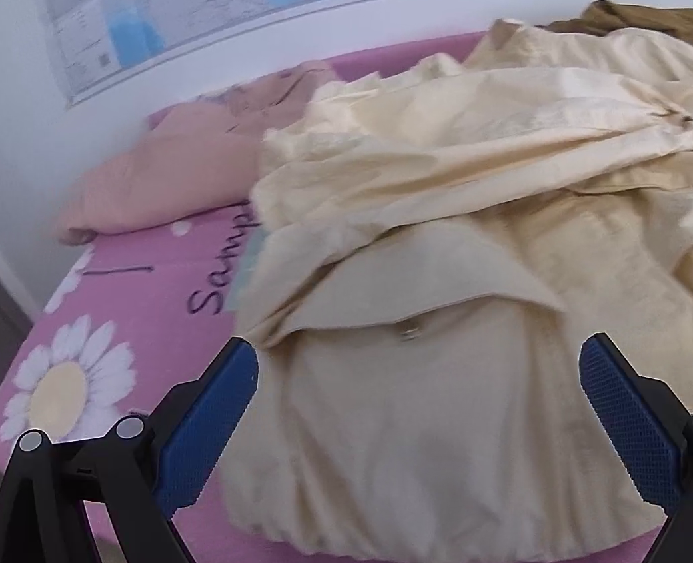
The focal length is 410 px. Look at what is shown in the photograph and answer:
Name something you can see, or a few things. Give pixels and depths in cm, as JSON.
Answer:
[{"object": "large cream jacket", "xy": [518, 230], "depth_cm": 23.8}, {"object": "pale pink garment", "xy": [164, 176], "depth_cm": 39.7}, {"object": "pink flowered cover", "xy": [104, 303], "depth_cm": 33.9}]

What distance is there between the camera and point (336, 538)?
4.86 inches

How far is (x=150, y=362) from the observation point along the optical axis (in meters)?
0.272

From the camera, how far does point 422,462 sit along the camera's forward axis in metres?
0.130

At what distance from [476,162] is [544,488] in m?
0.182

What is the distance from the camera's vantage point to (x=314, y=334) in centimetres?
18.8

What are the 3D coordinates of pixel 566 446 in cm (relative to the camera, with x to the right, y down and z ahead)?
(8.1, 6.7, 13.4)

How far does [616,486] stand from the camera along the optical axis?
0.368ft

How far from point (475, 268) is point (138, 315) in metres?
0.272

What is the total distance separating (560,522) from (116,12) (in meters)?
0.768

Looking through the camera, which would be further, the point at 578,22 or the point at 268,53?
the point at 268,53

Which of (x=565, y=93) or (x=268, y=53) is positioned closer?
(x=565, y=93)

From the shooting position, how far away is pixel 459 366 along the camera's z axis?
14.9cm

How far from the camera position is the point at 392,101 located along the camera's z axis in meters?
0.321

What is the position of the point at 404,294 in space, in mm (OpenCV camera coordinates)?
(24, 5, 172)

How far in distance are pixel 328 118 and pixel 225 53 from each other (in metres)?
0.324

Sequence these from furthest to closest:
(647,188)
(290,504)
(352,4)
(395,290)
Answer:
(352,4) → (647,188) → (395,290) → (290,504)

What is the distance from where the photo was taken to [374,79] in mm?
390
